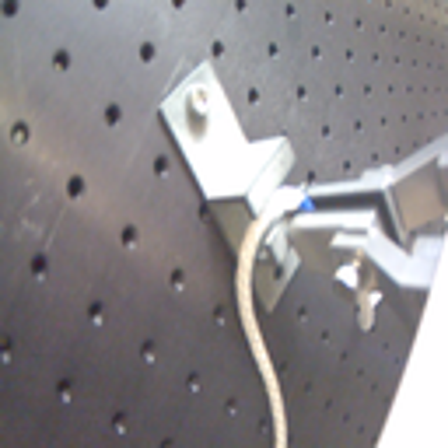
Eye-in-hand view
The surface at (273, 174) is 3 cm above the table.
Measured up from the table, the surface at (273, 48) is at 0 cm.
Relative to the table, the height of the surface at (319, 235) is 5 cm.
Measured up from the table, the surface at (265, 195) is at 3 cm.
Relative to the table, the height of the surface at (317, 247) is 5 cm.
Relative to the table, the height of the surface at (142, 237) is 0 cm.
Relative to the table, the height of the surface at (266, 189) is 3 cm.
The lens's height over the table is 13 cm.
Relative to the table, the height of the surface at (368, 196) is 6 cm.
